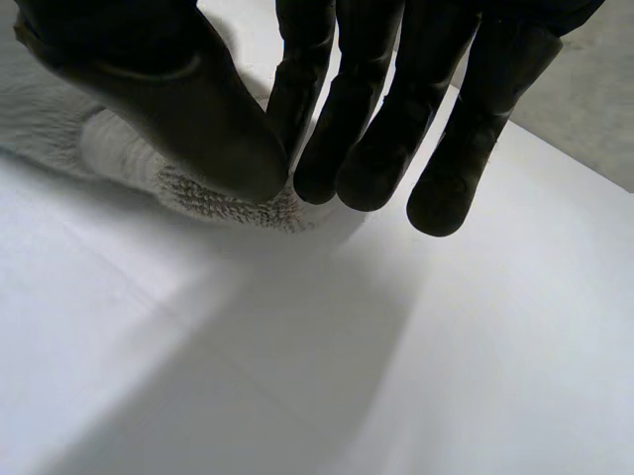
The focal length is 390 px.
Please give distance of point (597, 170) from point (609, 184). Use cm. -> I get 3.1 centimetres.
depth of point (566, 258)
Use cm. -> It's 38.2 centimetres away.
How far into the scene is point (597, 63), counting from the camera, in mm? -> It's about 479 millimetres away.
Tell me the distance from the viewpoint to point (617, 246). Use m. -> I'd estimate 0.422 metres.
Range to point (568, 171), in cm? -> Roughly 49.5 centimetres from the viewpoint.
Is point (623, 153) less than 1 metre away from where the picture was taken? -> yes
